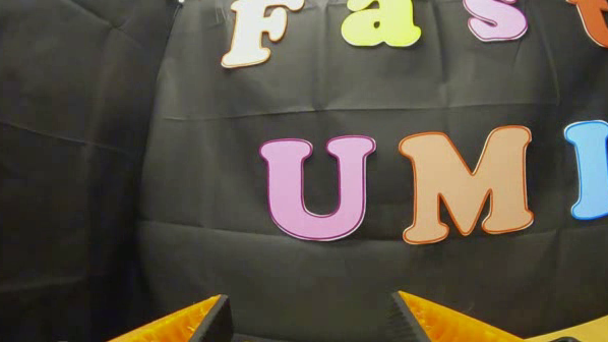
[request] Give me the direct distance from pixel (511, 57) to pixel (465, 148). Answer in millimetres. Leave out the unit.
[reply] 319
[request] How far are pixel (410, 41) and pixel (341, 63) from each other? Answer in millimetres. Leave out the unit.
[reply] 204
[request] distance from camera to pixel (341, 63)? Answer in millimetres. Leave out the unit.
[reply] 822
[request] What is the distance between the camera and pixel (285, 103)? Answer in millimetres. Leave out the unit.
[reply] 852
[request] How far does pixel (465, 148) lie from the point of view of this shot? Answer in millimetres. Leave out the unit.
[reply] 673
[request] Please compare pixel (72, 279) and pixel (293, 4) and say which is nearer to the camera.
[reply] pixel (72, 279)
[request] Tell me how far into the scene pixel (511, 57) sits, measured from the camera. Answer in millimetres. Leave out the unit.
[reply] 660
